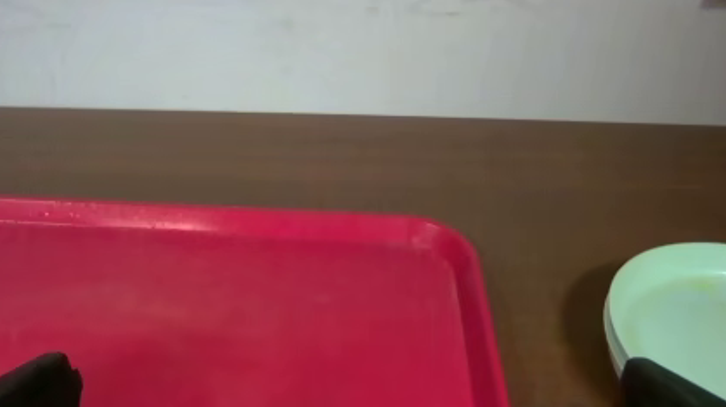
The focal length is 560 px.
Prompt: Guess how far the surface at (468, 387) is from the lens.
Response: 30.8 cm.

Prompt: checking depth order, the surface at (515, 227) or the surface at (59, 11) nearer the camera?
Response: The surface at (515, 227).

Prompt: what depth is the surface at (6, 139) at
Response: 54.7 cm.

Prompt: does the surface at (411, 222) sit closer to the lens than the surface at (382, 354) does
(Y/N)
Response: N.

